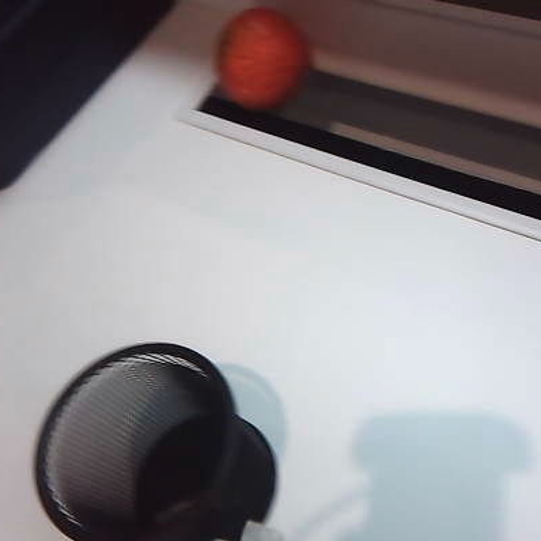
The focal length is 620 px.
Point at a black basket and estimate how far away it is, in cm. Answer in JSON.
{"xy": [148, 462], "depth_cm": 35.8}
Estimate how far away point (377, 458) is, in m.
0.343
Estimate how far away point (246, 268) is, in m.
0.420
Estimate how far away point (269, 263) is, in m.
0.418
